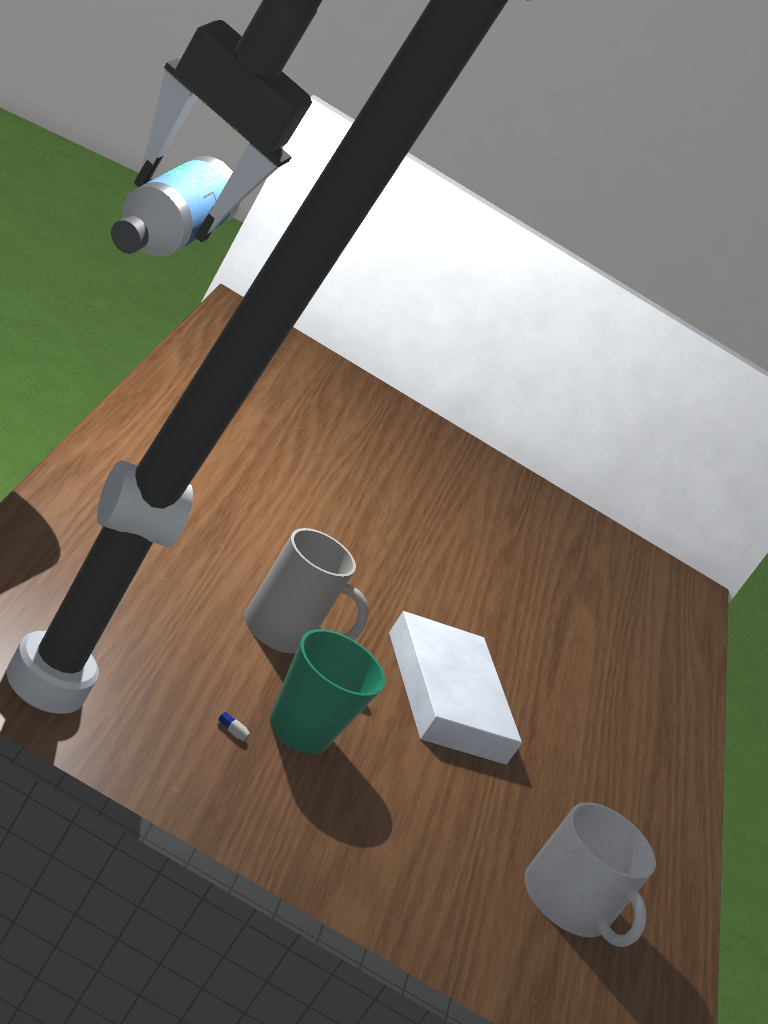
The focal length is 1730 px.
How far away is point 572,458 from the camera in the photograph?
7.444 ft

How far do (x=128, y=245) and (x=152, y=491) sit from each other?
11.36 inches

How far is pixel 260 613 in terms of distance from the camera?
1.630m

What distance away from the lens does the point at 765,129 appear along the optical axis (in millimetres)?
4372

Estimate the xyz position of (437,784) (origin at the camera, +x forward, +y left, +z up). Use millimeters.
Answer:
(1591, -49, -250)

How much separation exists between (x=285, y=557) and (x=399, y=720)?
0.192 meters

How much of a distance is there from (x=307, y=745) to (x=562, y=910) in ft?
0.865

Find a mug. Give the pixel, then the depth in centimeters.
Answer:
[588, 881], 148.7 centimeters

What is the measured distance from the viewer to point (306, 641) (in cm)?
152.4

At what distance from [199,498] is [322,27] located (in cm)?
263.1

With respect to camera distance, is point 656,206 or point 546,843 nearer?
point 546,843

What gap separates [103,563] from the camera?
1339 mm

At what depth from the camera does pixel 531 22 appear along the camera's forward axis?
418.6 centimetres

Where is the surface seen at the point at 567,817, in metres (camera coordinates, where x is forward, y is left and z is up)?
(1.517, -0.161, -0.268)

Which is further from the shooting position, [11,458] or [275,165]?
[11,458]

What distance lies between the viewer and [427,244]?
7.192ft

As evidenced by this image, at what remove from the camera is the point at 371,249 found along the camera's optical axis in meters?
2.209

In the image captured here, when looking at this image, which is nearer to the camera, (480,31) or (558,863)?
(480,31)

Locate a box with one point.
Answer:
[454, 688]
